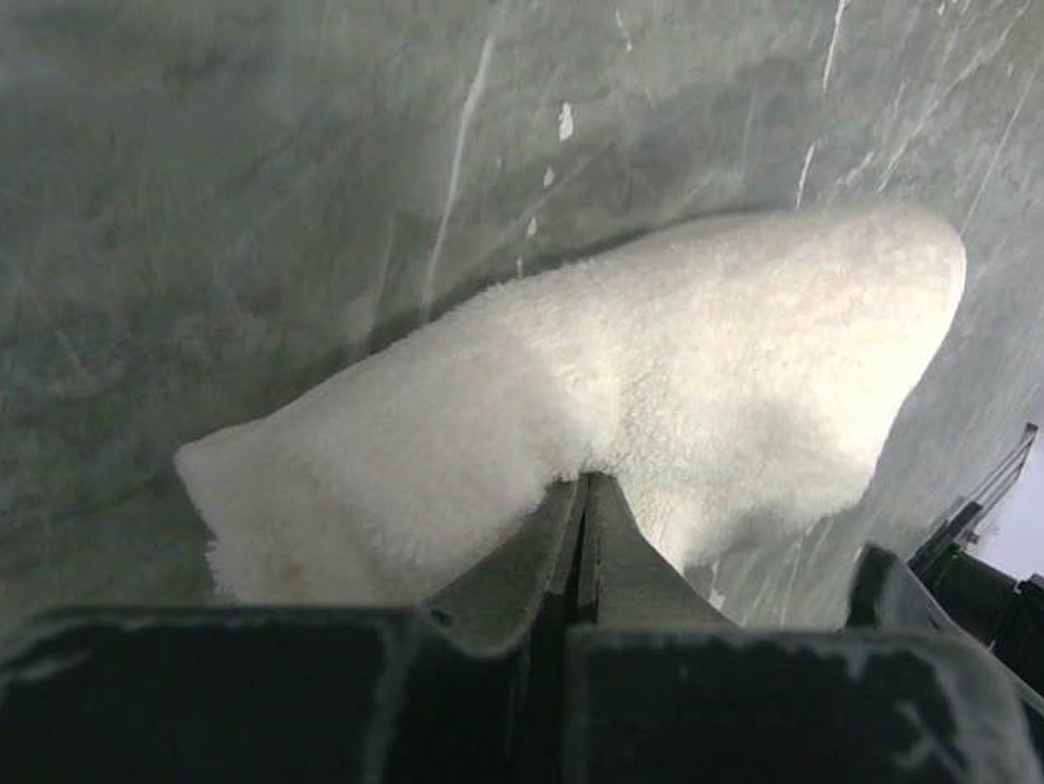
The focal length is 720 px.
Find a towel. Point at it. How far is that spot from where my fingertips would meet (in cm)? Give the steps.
Where the fingertips would meet: at (590, 486), depth ≈ 14.9 cm
Towel: at (696, 365), depth ≈ 14.0 cm
Ahead = object depth − fingertip depth = 14.0 − 14.9 = -0.9 cm
Right of the fingertips ≈ 2.1 cm
Down from the fingertips ≈ -2.5 cm
Straight-line distance = √(ahead² + right² + down²) = √((-0.9)² + 2.1² + (-2.5)²) = 3.4 cm
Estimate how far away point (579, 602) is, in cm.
8.5
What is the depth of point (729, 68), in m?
0.172
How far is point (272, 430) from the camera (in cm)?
11.4
